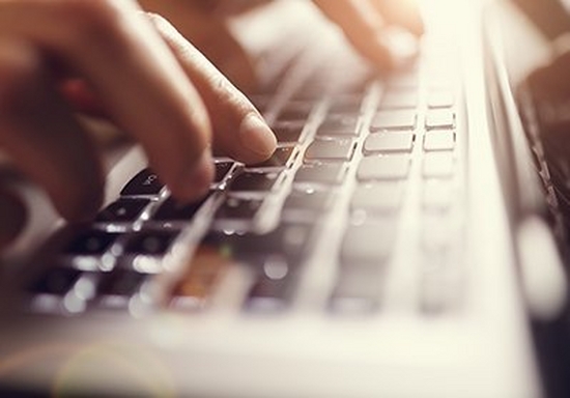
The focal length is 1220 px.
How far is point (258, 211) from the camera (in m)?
0.303
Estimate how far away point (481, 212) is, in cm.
28.3
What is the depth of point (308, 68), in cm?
44.2
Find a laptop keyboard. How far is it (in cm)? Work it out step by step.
Position in the image: (290, 211)
Opposite edges: (29, 292), (464, 159)
Size in pixels = √((464 - 29)² + (292 - 159)²) = 455 px
Real size ≈ 11.0 cm
Distance = focal length × real size / size in pixels = 1220 × 11.0 / 455 = 29.5 cm
